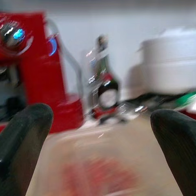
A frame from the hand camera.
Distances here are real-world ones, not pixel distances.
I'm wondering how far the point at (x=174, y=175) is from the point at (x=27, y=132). 0.071 m
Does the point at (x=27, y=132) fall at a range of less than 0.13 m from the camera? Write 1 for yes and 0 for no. 1
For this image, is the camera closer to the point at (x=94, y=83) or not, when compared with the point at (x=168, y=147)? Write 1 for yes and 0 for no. 0
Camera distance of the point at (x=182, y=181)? 0.075 m
